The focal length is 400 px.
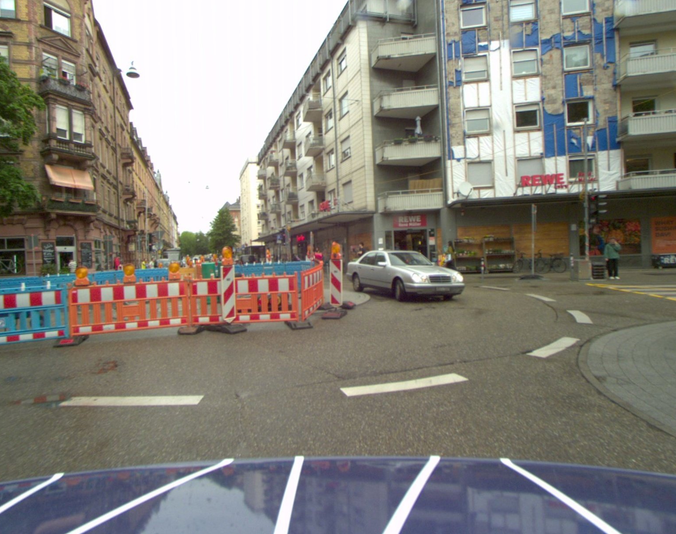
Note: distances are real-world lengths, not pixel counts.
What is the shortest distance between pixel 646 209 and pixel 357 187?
1413 cm

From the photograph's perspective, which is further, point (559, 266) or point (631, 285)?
point (559, 266)

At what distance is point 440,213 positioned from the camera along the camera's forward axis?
873 inches

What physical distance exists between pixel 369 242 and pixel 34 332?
17887mm

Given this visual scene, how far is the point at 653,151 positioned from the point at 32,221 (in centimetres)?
3356

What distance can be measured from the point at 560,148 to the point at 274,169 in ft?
106

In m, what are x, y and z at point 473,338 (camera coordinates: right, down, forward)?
(2.41, 1.28, 7.54)

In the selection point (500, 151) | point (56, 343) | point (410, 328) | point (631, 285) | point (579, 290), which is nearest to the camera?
point (56, 343)

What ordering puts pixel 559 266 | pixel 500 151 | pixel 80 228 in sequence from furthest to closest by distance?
pixel 80 228 > pixel 500 151 > pixel 559 266

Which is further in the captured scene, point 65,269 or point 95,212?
point 95,212

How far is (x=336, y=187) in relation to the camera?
89.5ft

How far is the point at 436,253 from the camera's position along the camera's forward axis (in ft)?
74.1

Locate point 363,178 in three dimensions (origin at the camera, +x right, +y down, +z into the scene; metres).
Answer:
(1.38, -5.04, 22.87)

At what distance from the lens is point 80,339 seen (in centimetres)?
695

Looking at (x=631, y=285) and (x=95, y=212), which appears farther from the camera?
(x=95, y=212)

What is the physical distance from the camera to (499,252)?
20964mm

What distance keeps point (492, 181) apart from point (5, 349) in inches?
830

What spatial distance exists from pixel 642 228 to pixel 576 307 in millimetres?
13522

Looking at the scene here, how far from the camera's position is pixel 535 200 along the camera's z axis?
19.3m

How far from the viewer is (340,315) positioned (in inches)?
372

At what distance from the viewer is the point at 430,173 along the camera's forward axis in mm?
22905

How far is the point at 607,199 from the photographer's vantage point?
756 inches

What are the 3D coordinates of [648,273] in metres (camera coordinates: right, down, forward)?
(13.72, 0.25, 19.35)
